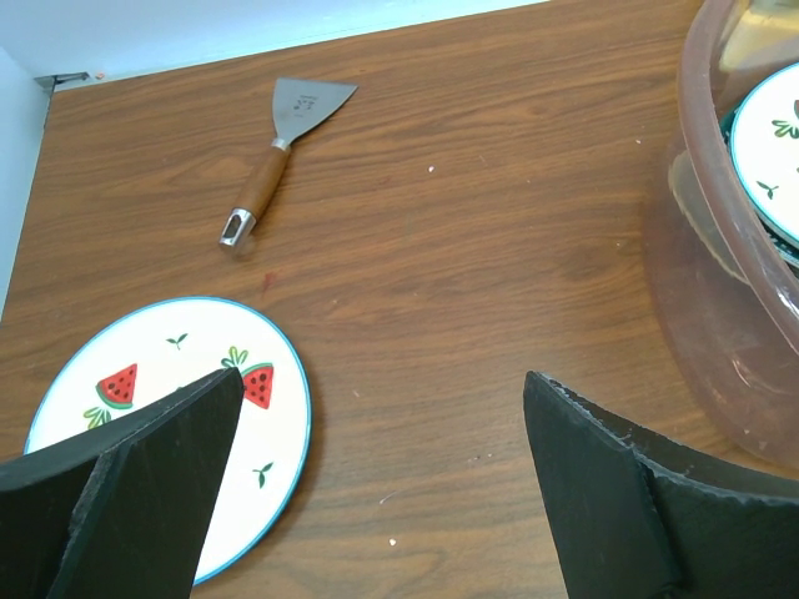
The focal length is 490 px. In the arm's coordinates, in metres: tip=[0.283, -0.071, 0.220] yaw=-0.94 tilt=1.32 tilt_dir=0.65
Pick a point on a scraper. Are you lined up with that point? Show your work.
Scraper: pixel (281, 139)
Spot straight below the gripper: (423, 479)
Gap right in the picture ≈ -0.127 m
Gap up in the picture ≈ 0.306 m
Picture right, in the arm's axes = (cos(yaw), sin(yaw)) = (cos(-0.94), sin(-0.94)) = (0.590, -0.808)
Picture up, in the arm's axes = (-sin(yaw), cos(yaw)) = (0.808, 0.590)
Move = gap right × picture right + gap up × picture up = -0.127 × (0.590, -0.808) + 0.306 × (0.808, 0.590) = (0.172, 0.283) m
Target = tip + move = (0.283, -0.071) + (0.172, 0.283) = (0.455, 0.212) m
Length of the move = √(0.172² + 0.283²) = 0.331 m
Lined up (within 0.02 m)? 0.331 ≥ 0.02, so no
